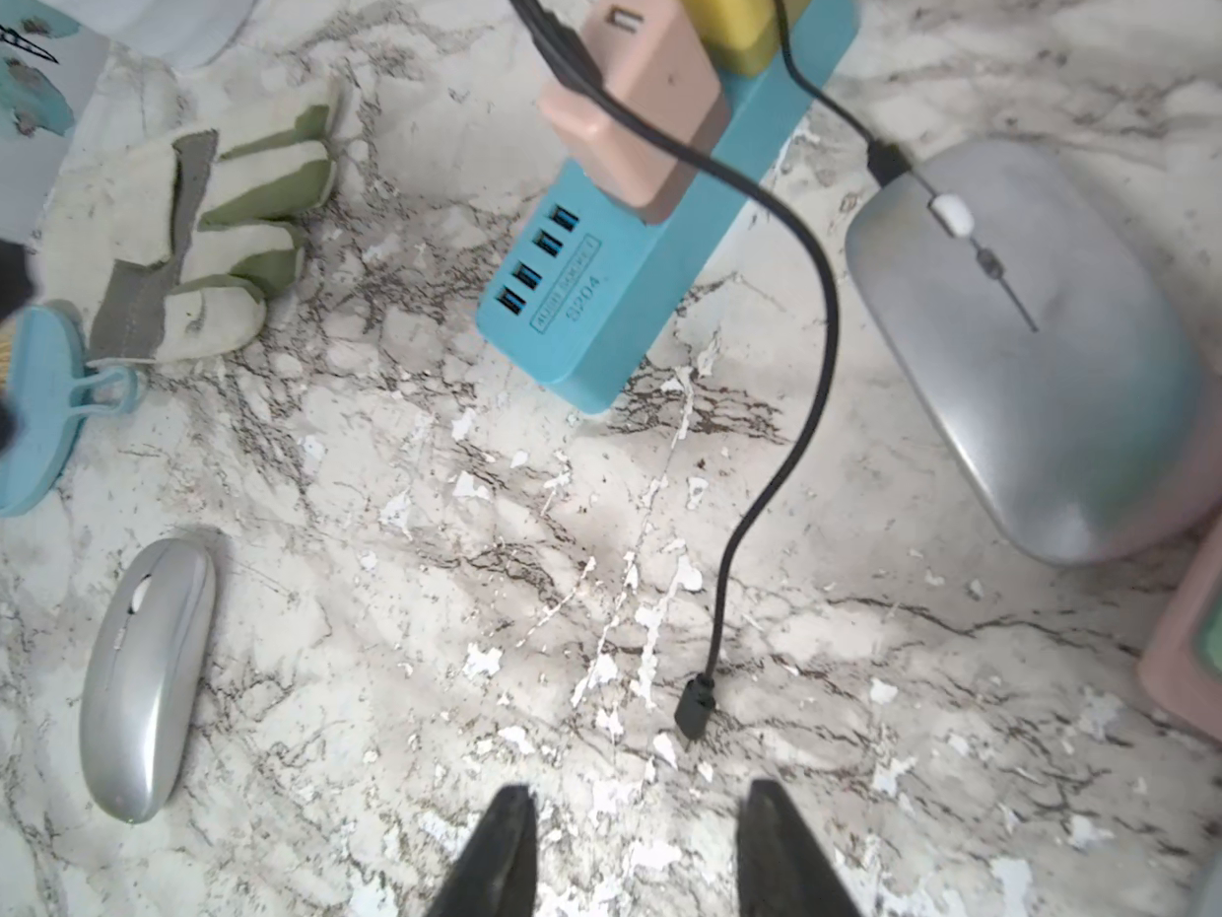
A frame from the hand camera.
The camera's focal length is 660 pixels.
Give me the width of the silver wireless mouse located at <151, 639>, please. 4.9 cm
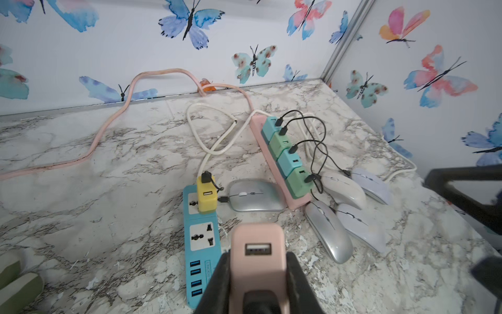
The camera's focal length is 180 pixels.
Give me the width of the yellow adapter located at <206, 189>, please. 2.8 cm
